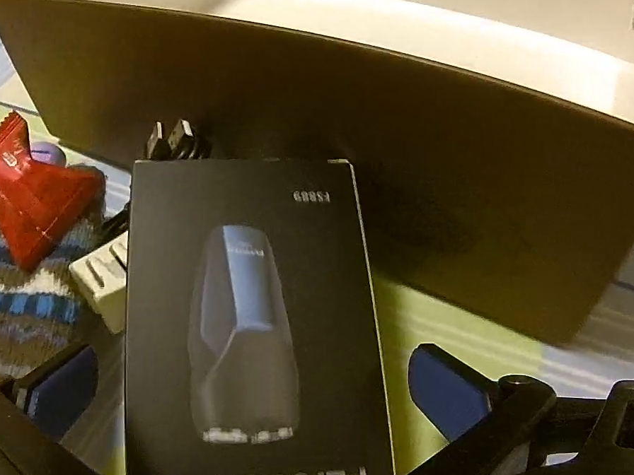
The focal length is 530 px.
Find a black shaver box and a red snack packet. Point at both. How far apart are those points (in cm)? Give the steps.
Black shaver box: pixel (254, 335), depth ≈ 15.8 cm
Red snack packet: pixel (27, 194), depth ≈ 21.7 cm
Difference across the image ≈ 10.9 cm
Depth difference = 21.7 - 15.8 = 5.9 cm
Total distance = √(difference across the image² + depth difference²) = √(10.9² + 5.9²) = 12.4 cm
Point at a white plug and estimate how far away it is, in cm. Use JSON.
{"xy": [106, 278], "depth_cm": 20.8}
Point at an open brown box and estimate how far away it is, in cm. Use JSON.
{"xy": [325, 86], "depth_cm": 17.3}
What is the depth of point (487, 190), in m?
0.163
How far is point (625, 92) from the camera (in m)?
0.283
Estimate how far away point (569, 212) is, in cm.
14.8
